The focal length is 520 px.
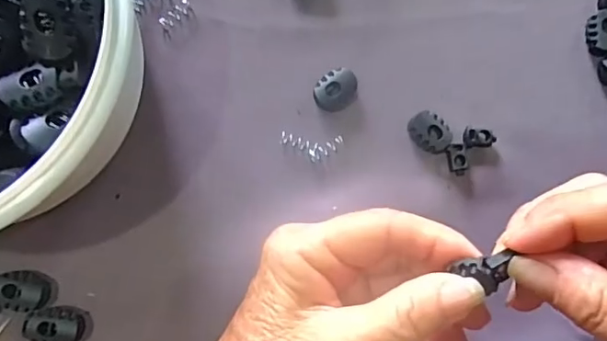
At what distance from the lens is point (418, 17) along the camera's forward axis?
265 millimetres

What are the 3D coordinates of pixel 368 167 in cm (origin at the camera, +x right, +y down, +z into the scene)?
(3.3, -0.1, 26.0)

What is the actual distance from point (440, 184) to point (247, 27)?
0.124 m

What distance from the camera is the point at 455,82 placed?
0.874ft

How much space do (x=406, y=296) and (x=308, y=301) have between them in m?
0.037

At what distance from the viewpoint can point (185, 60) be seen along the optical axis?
260 mm

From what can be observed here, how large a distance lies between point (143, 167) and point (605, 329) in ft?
0.664

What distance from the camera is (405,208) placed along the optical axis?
0.844 feet

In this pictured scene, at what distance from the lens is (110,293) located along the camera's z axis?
0.250 meters

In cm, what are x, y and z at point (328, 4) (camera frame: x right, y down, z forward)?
(1.3, -8.4, 26.5)

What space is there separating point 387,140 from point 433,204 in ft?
0.129

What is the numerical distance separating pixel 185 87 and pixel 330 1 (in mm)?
85

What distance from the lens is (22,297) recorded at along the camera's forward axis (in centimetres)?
23.8

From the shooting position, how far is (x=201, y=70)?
0.261 meters

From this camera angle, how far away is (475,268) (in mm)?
190

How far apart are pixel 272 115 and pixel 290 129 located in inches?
0.44

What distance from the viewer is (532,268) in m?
0.179

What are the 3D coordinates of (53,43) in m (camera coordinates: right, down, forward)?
(-0.085, -0.044, 0.186)
